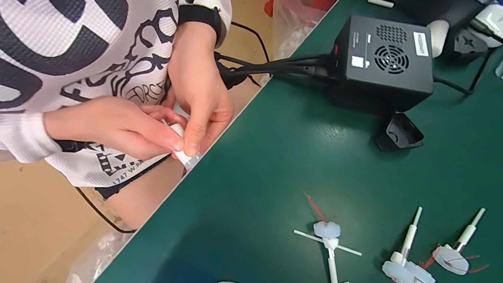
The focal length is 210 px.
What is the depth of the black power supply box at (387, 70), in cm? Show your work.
Endpoints: (332, 61), (432, 61)
True span ≈ 9.8 cm
Apparent span = 432 − 332 = 100 px
Distance = focal length × true span / apparent span = 210 × 9.8 / 100 = 20.6 cm
